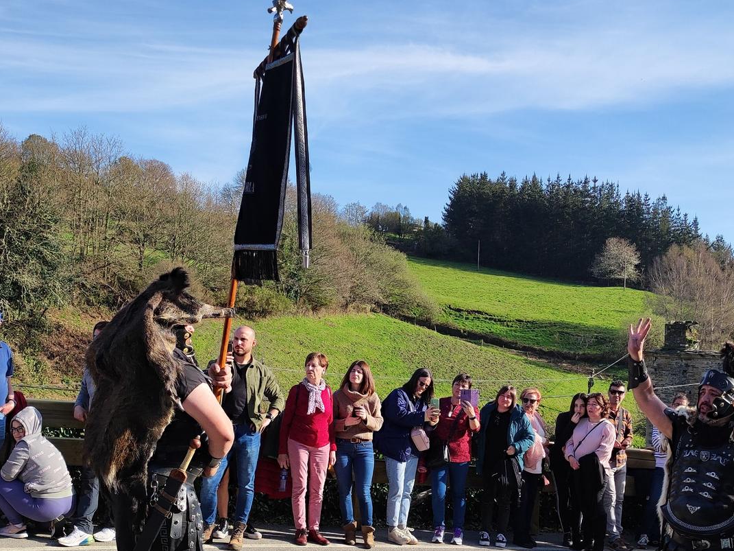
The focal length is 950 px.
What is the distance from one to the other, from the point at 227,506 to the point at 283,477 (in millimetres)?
745

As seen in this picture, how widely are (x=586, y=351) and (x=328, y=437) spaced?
5111cm

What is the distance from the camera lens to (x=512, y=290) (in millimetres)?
75500

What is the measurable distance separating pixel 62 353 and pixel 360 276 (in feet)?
74.6

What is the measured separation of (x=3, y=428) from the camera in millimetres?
8826

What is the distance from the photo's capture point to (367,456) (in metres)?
10.1

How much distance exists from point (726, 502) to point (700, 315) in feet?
256

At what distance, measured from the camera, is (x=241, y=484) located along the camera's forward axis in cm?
935

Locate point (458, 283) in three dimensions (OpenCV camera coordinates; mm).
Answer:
(6993, 686, 73210)

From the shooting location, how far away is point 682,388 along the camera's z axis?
58076mm

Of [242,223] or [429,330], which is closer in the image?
[242,223]

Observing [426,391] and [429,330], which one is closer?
[426,391]

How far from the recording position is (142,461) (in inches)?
171

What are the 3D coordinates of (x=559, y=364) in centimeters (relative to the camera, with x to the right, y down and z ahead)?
(1165, 537, 5724)

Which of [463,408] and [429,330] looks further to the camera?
[429,330]

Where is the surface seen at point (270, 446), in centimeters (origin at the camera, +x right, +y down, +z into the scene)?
(-103, 181, 1004)

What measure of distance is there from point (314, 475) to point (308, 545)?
0.74 m

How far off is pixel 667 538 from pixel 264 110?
3763 mm

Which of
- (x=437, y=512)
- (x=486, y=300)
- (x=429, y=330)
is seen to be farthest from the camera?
(x=486, y=300)

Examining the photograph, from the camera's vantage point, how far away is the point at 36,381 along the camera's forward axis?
2855cm

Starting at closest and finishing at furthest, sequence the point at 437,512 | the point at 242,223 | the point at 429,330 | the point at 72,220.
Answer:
1. the point at 242,223
2. the point at 437,512
3. the point at 72,220
4. the point at 429,330

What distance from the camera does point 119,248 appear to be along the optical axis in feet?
115

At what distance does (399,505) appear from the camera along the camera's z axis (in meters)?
10.3
